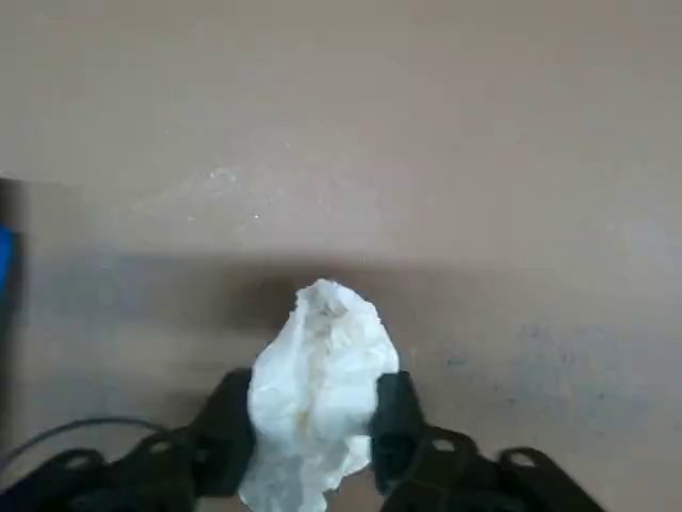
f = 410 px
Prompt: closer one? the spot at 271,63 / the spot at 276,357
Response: spot at 276,357

